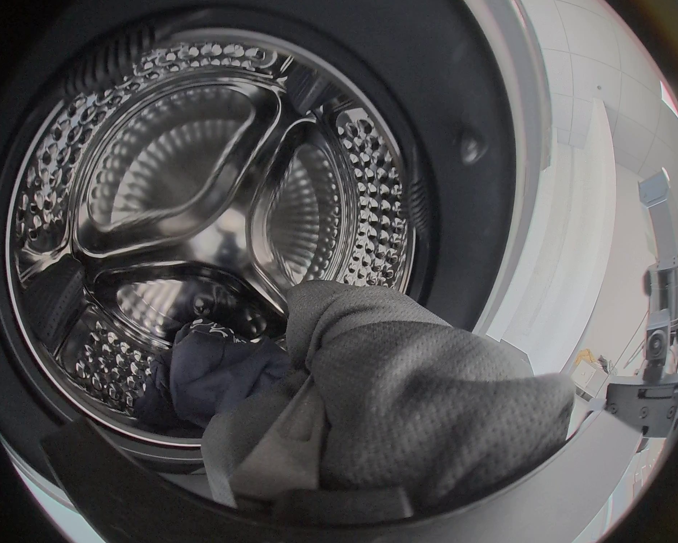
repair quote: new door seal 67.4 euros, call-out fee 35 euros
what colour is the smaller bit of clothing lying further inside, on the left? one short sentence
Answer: it's a dark navy blue.
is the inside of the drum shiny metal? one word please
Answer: yes
Tell me how far into the scene the navy garment @ (207, 370) sits, measured from the camera. Give it in millimetres. No need to be exact. Number only.
Answer: 178
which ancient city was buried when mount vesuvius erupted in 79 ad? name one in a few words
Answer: pompeii, in italy
Looking at this photo, what's the depth of pixel (200, 377) (millimetres)? No need to be exact. Number only.
Answer: 171
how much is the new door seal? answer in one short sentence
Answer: the new door seal costs 67.4 euros.
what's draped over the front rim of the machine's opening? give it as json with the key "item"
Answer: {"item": "grey textured fabric"}
